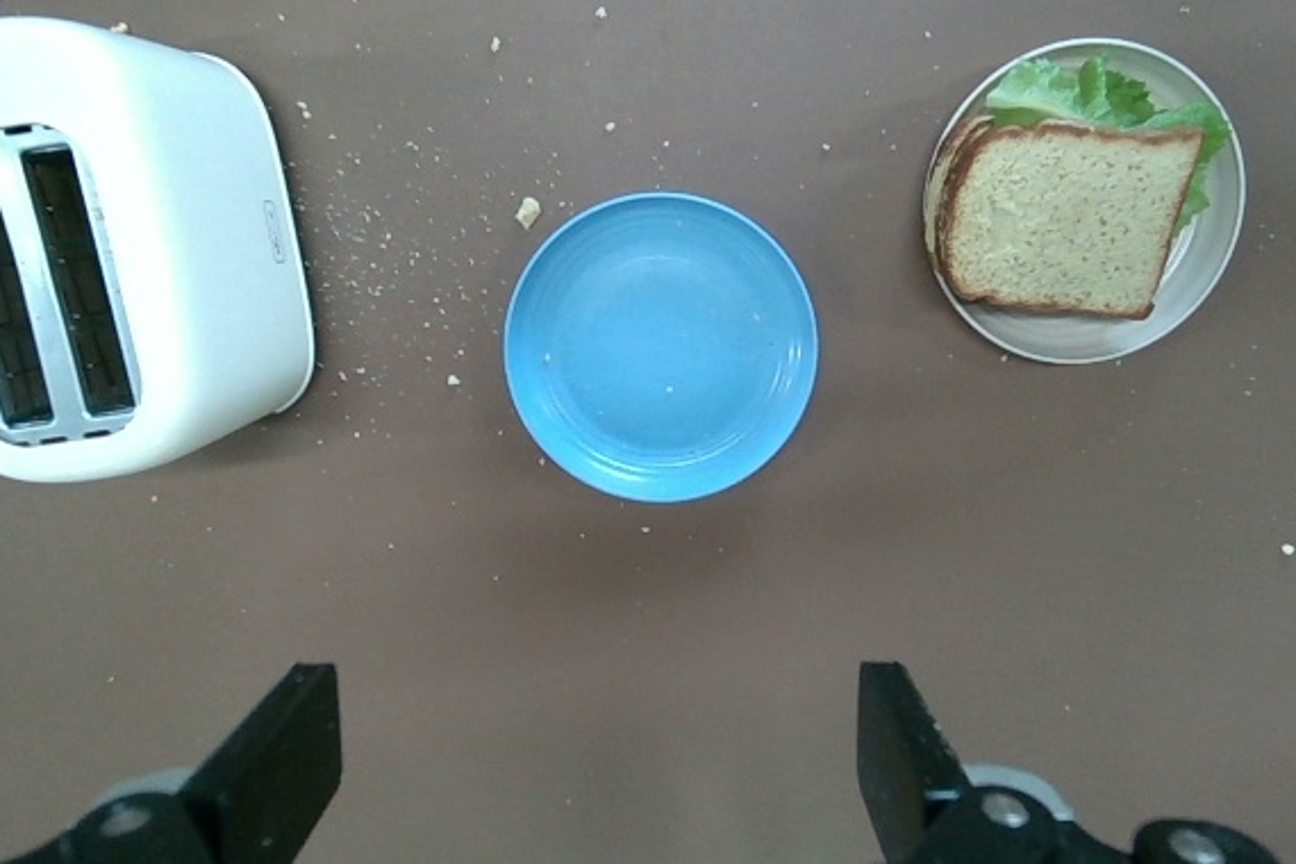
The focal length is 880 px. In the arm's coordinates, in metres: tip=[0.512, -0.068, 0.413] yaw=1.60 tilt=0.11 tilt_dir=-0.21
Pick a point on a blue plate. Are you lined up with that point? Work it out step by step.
Blue plate: pixel (662, 326)
Going straight down, the gripper lands at: (658, 321)
Offset right in the image ≈ 0.003 m
Offset up in the image ≈ -0.003 m
Image right, in the arm's axes = (cos(yaw), sin(yaw)) = (cos(1.60), sin(1.60)) = (-0.029, 1.000)
Image up, in the arm's axes = (-sin(yaw), cos(yaw)) = (-1.000, -0.029)
Move = offset right × image right + offset up × image up = 0.003 × (-0.029, 1.000) + (-0.003) × (-1.000, -0.029) = (0.003, 0.003) m
Target = tip + move = (0.512, -0.068) + (0.003, 0.003) = (0.515, -0.065) m
Length of the move = √(0.003² + 0.003²) = 0.004 m
Lined up (within 0.02 m)? 0.004 < 0.02, so yes
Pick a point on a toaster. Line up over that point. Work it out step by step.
Toaster: pixel (117, 310)
Going straight down, the gripper lands at: (658, 321)
Offset right in the image ≈ -0.253 m
Offset up in the image ≈ 0.035 m
Image right, in the arm's axes = (cos(yaw), sin(yaw)) = (cos(1.60), sin(1.60)) = (-0.029, 1.000)
Image up, in the arm's axes = (-sin(yaw), cos(yaw)) = (-1.000, -0.029)
Move = offset right × image right + offset up × image up = -0.253 × (-0.029, 1.000) + 0.035 × (-1.000, -0.029) = (-0.028, -0.254) m
Target = tip + move = (0.512, -0.068) + (-0.028, -0.254) = (0.484, -0.322) m
Length of the move = √((-0.028)² + (-0.254)²) = 0.256 m
Lined up already (within 0.02 m)? 0.256 ≥ 0.02, so no
